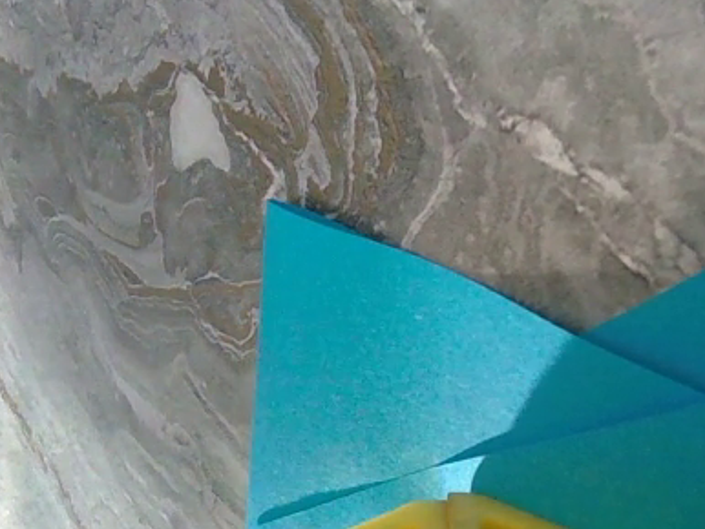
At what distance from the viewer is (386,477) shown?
4.05 inches

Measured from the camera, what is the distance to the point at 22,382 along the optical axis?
0.267 m

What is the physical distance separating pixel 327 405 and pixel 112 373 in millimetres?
100

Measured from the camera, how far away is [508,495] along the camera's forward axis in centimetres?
8.4

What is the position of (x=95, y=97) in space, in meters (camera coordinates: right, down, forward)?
(-0.056, -0.037, 0.165)

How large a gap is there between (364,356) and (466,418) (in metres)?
0.019

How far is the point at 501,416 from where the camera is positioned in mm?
83

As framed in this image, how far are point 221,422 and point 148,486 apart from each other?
0.174 feet

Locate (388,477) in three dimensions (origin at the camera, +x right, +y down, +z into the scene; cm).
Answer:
(0.5, 3.1, 10.3)

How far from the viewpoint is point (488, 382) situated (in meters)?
0.084

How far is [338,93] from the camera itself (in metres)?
0.098

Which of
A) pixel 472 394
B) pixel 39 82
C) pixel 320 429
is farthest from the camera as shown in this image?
pixel 39 82

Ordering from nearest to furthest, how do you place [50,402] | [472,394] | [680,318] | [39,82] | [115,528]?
[680,318] → [472,394] → [39,82] → [115,528] → [50,402]

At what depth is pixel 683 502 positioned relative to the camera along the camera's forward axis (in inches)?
2.55

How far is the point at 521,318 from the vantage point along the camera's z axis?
0.258ft

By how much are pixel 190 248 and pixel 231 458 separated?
43 mm

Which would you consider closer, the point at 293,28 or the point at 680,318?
the point at 680,318

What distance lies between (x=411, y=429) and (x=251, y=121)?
55 millimetres

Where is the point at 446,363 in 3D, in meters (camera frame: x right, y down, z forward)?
(0.012, 0.013, 0.089)

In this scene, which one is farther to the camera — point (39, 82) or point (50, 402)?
point (50, 402)

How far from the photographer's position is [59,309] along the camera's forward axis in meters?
0.216

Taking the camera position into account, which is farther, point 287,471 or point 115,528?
point 115,528
